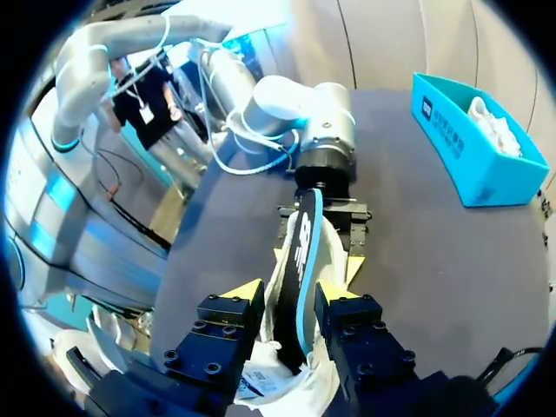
camera distance difference point <188, 87> vs point <391, 229> - 1468mm
3D dist point <188, 87> to point <164, 241> - 2069mm
depth reading for point <426, 132> - 347mm
farther item, point <215, 340> vs point <164, 241> - point <164, 241>
